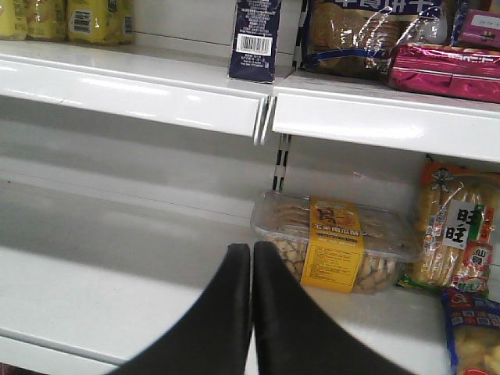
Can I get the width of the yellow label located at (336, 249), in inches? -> approximately 2.8in
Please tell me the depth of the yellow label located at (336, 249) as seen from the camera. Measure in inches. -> approximately 20.5in
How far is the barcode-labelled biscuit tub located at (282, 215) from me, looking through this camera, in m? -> approximately 0.588m
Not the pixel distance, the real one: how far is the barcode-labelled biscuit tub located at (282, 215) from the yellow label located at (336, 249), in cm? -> approximately 10.2cm
